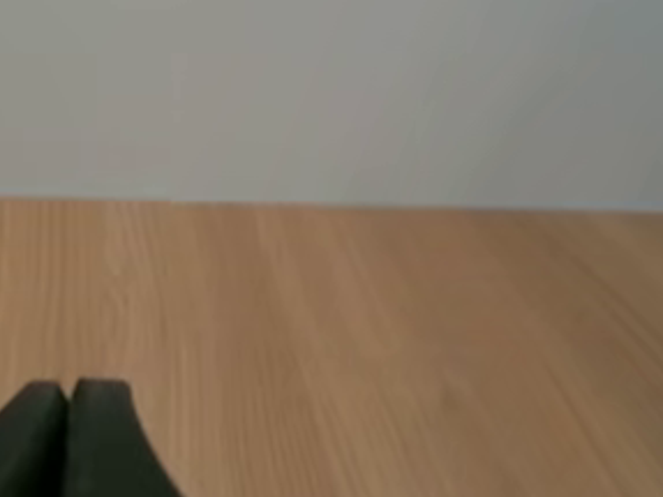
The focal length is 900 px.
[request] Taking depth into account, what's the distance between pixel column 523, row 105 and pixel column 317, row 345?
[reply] 20.2 cm
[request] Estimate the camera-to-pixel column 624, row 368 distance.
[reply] 43.3 cm
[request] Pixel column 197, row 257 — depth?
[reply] 45.2 cm
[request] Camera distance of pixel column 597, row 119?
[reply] 53.7 cm
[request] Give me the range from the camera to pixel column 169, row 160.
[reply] 48.6 cm
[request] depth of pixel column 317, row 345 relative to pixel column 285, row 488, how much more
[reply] 7.5 cm
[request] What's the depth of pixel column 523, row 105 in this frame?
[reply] 52.0 cm
